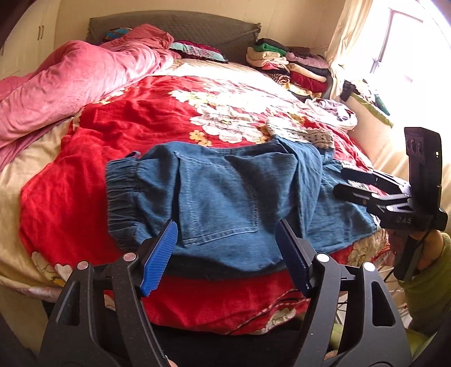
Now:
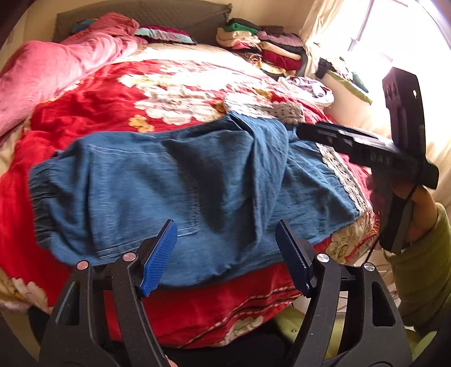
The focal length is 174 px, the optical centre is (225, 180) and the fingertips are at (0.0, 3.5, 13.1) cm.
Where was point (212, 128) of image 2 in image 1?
[264, 149]
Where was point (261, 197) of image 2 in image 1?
[303, 207]
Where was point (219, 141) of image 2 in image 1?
[274, 160]
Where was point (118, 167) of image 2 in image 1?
[195, 173]
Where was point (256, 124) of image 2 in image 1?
[297, 148]
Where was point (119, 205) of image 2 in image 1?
[200, 204]
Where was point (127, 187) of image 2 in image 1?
[205, 191]
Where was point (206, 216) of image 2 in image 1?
[263, 219]
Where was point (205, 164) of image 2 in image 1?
[264, 178]
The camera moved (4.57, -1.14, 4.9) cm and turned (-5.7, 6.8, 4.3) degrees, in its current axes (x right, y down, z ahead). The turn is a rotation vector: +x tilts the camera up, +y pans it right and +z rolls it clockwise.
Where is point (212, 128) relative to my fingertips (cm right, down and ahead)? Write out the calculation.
Same point in image 1: (264, 149)
Lens distortion: too large to triangulate
Estimated depth ≈ 23.5 cm
Right of the camera ≈ -1.7 cm
Down from the camera ≈ -7.2 cm
From the fingertips = (right, down, depth) - fingertips = (-1.7, -7.2, 23.5) - (0.0, 3.5, 13.1) = (-1.7, -10.7, 10.4) cm
Between the fingers? no
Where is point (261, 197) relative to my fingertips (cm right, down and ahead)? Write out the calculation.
Same point in image 1: (303, 207)
Lens distortion: too large to triangulate
Estimated depth ≈ 19.4 cm
Right of the camera = (x - centre x) × depth / focal length = (261 - 225) × 19.4 / 174 = 4.0 cm
Down from the camera = (y - centre y) × depth / focal length = (197 - 180) × 19.4 / 174 = 1.9 cm
From the fingertips = (right, down, depth) - fingertips = (4.0, 1.9, 19.4) - (0.0, 3.5, 13.1) = (4.0, -1.6, 6.3) cm
Between the fingers? no
